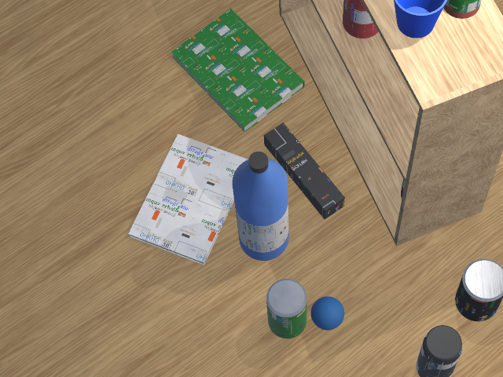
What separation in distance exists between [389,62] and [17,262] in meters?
0.74

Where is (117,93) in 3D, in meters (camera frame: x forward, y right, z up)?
(2.234, -0.251, 0.179)

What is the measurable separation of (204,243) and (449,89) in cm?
61.3

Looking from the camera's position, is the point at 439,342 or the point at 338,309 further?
the point at 338,309

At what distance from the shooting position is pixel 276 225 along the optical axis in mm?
1957

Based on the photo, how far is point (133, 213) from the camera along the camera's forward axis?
2130 mm

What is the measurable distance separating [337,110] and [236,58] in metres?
0.22

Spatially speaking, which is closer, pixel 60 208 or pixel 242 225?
pixel 242 225

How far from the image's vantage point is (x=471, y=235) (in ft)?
6.85

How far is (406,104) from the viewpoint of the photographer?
1.91m

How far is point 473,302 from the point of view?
1.95m

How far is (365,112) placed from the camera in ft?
7.17

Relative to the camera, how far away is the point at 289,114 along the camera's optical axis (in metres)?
2.20

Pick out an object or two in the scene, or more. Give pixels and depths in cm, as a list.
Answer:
- book (188, 199): 212.2 cm
- can (287, 308): 191.6 cm

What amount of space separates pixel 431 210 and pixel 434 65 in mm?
397

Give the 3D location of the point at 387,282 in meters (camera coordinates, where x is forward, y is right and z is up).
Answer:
(2.057, 0.235, -0.162)

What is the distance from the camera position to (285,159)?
2.12 metres

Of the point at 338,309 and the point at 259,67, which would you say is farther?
the point at 259,67
